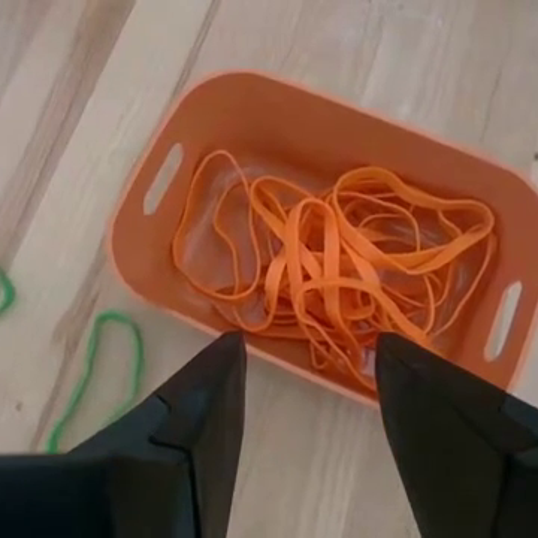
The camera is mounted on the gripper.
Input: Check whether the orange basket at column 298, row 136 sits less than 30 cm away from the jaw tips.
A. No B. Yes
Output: B.
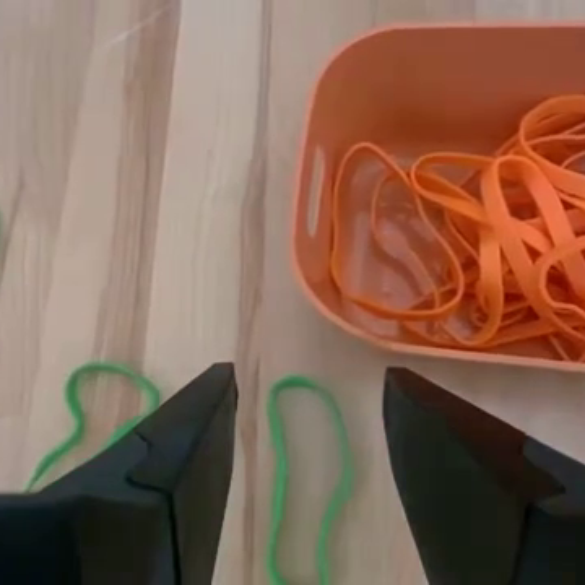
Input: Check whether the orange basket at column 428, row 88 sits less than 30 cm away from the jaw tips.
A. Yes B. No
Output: A.
